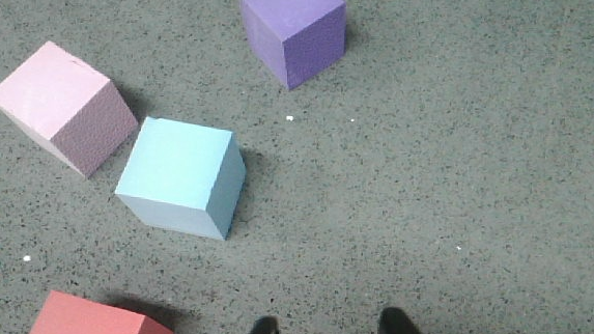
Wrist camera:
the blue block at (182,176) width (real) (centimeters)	8.0
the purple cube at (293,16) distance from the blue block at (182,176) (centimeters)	15.1
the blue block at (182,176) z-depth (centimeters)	33.3
